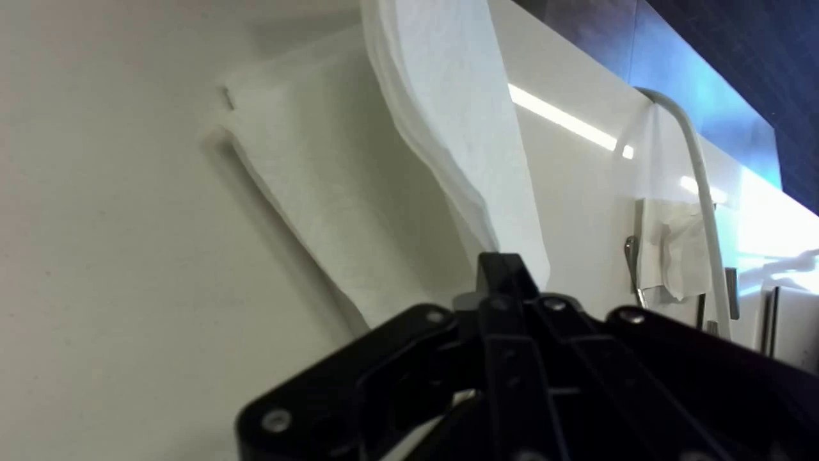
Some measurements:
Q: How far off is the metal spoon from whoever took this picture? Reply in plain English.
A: Measured from the camera, the metal spoon is 39.7 cm away.
